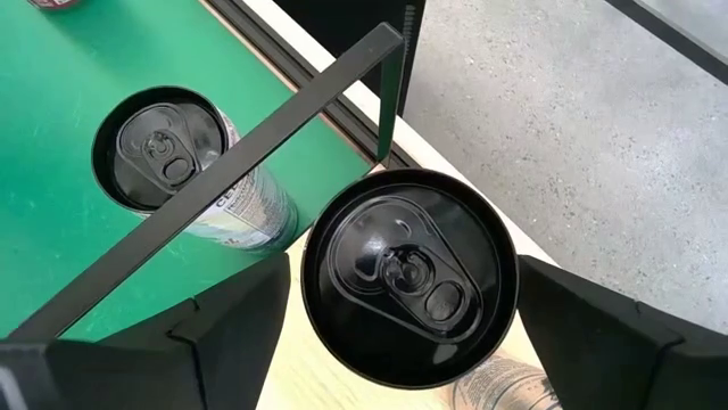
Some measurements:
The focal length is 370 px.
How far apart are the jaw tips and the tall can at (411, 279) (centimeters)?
1.5
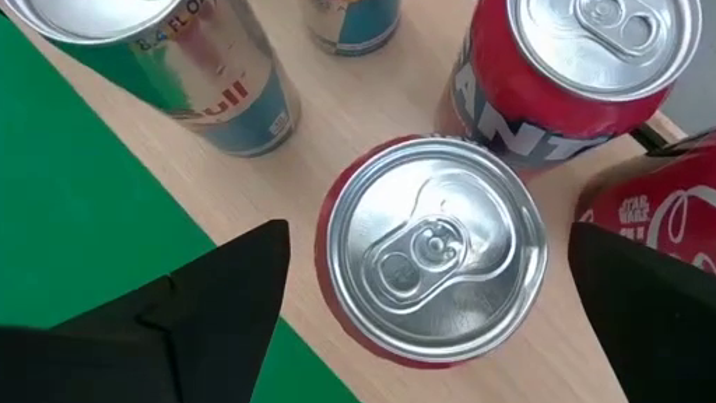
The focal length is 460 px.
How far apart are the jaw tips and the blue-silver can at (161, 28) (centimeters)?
8.5
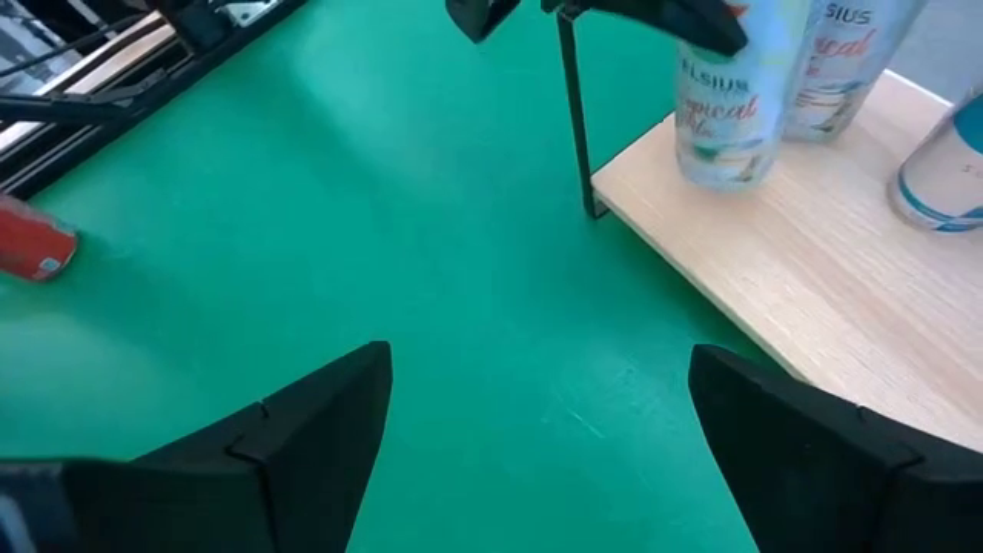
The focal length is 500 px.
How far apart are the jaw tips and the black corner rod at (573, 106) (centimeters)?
21.7
